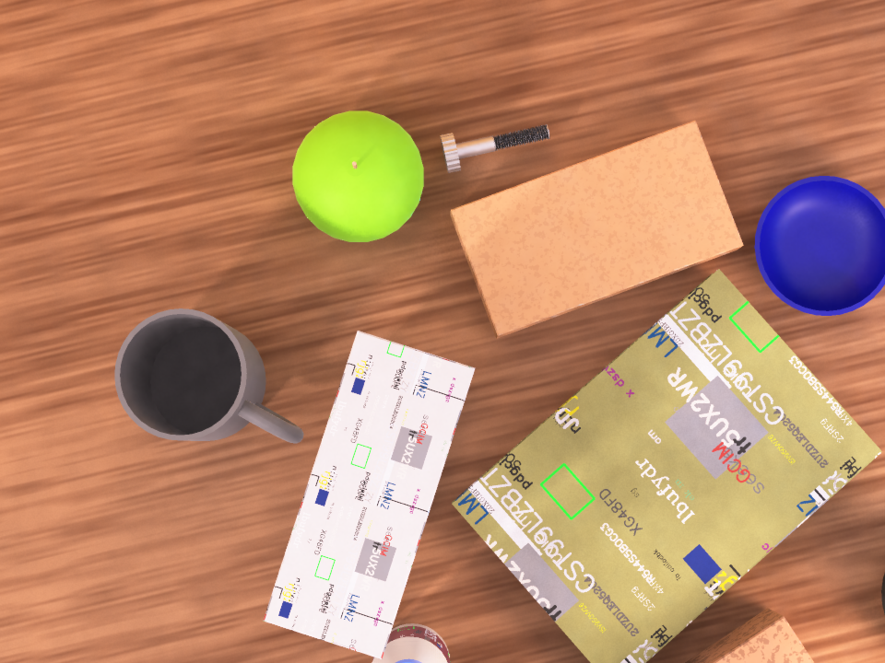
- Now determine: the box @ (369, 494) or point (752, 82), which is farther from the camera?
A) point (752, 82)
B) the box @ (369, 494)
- A
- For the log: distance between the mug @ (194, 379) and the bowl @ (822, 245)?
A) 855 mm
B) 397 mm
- B
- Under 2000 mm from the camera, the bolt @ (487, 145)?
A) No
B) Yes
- B
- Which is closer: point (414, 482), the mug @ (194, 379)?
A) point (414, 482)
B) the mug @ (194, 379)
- A
